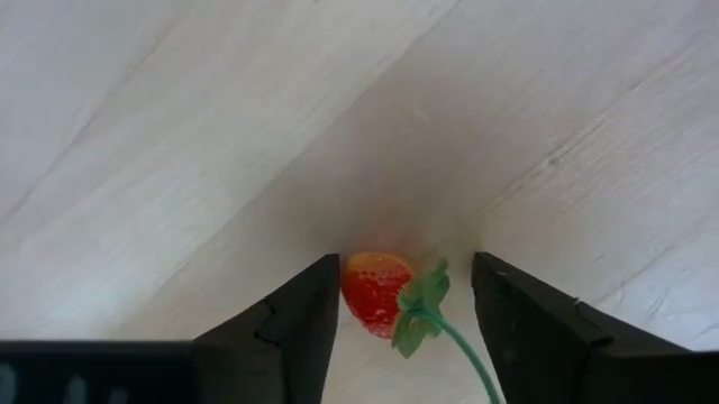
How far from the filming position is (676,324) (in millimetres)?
110

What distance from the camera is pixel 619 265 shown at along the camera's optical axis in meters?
0.11

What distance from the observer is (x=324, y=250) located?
105 mm

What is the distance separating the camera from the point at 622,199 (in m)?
0.10

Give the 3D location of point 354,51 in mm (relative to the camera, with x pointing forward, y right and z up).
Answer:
(91, -2, 39)

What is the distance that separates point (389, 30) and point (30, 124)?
0.321 feet

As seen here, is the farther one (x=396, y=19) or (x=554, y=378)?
(x=396, y=19)

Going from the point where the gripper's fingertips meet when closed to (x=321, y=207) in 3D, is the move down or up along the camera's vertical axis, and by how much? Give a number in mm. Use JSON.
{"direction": "up", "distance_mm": 19}

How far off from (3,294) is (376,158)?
0.393 feet

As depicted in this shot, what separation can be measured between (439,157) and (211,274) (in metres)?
0.07

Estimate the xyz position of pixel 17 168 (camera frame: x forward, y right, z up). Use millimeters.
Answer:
(99, -95, 10)

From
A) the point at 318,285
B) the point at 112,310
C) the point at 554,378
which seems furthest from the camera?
the point at 112,310

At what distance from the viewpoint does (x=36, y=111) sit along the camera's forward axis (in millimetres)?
95

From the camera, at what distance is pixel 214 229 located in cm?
10.4

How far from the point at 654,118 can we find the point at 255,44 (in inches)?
4.15

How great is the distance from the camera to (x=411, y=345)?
98mm

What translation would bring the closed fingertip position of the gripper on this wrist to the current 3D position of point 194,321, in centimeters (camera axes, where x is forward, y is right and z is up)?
(0.1, -6.2, -1.7)

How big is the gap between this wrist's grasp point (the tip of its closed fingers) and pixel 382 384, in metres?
0.04

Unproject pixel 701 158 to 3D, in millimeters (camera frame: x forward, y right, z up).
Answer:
(97, 92, 13)

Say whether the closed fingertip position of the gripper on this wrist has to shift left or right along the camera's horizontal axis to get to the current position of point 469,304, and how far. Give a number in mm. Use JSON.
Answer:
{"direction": "right", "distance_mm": 22}

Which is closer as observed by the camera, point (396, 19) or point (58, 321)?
point (396, 19)

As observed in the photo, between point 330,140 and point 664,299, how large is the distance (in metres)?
0.11

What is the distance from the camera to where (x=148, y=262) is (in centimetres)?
10.6

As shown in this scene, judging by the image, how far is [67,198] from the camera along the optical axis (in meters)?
0.10

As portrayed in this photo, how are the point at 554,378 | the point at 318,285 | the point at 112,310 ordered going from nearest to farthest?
1. the point at 554,378
2. the point at 318,285
3. the point at 112,310

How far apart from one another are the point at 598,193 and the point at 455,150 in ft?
0.14
